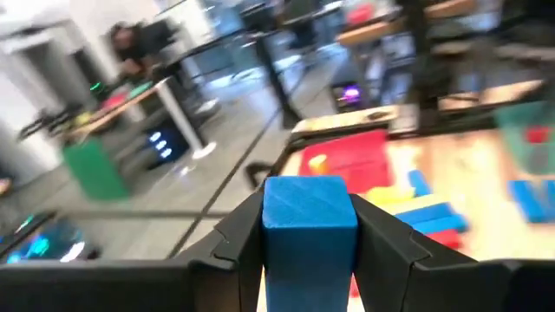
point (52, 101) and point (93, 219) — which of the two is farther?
point (52, 101)

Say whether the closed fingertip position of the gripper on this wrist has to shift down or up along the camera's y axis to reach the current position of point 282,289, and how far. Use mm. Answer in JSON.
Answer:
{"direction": "down", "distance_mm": 24}

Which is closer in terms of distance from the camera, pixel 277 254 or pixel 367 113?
pixel 277 254

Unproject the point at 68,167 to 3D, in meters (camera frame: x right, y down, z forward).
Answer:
(-2.336, 0.101, 3.074)

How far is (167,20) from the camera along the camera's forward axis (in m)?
4.15

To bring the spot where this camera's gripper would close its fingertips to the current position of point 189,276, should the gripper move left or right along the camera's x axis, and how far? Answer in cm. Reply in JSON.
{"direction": "left", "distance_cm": 2.1}

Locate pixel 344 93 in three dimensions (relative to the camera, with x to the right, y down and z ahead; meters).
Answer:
(0.525, -0.533, 2.286)

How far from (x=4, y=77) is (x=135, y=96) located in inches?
69.63

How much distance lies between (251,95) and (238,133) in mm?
1367

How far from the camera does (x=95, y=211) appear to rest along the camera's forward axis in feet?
10.33

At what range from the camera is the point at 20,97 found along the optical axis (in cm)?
352.0

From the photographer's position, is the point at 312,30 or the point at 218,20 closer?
the point at 312,30

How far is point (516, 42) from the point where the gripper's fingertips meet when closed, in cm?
34.3

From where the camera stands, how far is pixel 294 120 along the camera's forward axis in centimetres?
311.1

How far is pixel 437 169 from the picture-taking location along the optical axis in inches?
21.43

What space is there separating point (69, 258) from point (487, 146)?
2.75m

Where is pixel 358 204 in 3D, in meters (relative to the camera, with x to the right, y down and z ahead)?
(0.026, 0.015, 0.094)

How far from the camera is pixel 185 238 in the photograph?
2.12 metres

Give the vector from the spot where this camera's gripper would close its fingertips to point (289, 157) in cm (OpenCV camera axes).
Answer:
(1.6, -2.3, 68.9)

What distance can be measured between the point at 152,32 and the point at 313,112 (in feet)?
8.40

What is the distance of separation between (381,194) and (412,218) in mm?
84

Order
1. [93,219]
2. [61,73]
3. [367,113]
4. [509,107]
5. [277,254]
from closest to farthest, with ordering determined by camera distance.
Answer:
[277,254] → [509,107] → [367,113] → [93,219] → [61,73]

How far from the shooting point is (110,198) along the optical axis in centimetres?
323.1

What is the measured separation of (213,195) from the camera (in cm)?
248.3

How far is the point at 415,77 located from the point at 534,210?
31.1cm

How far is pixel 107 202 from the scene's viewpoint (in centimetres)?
323.2

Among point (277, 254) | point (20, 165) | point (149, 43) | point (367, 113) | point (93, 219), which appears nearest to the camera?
point (277, 254)
